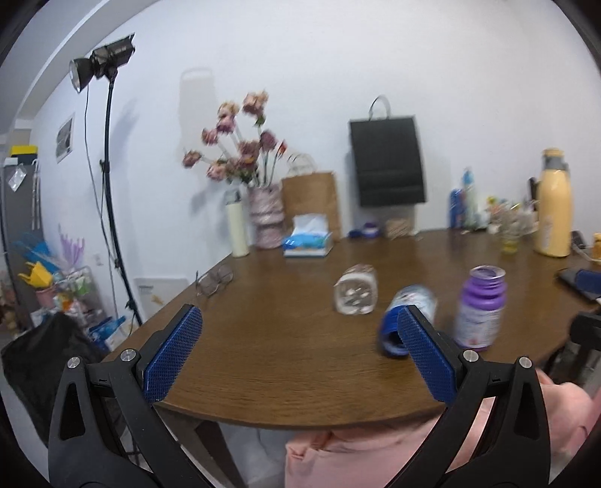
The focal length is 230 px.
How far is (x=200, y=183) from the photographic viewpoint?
965 mm

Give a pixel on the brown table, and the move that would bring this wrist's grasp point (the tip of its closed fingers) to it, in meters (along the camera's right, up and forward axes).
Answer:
(282,357), offset (-0.021, -0.123, 0.148)

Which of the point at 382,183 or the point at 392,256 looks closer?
the point at 392,256

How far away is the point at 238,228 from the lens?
0.80 meters

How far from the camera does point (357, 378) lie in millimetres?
223

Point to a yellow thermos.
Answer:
(552, 222)

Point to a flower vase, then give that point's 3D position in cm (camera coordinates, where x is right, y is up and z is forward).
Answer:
(265, 218), at (-12.2, 7.4, 84.5)

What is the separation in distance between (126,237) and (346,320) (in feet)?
4.27

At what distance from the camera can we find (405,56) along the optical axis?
2.389 feet

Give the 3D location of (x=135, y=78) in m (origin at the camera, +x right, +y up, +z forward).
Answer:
(-0.971, 0.957, 0.864)

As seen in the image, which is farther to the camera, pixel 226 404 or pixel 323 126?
pixel 323 126

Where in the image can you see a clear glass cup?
(355, 295)

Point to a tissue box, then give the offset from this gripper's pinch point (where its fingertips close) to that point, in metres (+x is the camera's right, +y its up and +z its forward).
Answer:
[308, 242], offset (0.031, 0.022, 0.575)

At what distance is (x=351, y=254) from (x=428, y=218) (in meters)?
0.47

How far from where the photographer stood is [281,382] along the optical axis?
0.758ft

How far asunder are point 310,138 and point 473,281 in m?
0.82

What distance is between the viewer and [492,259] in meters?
0.47

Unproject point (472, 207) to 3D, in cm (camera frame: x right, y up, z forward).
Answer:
(76.1, 13.5, 79.9)

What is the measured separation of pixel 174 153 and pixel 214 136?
0.37 m

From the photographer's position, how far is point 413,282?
0.44 metres

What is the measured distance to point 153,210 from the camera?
3.348 feet

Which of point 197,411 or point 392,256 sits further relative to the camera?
point 392,256
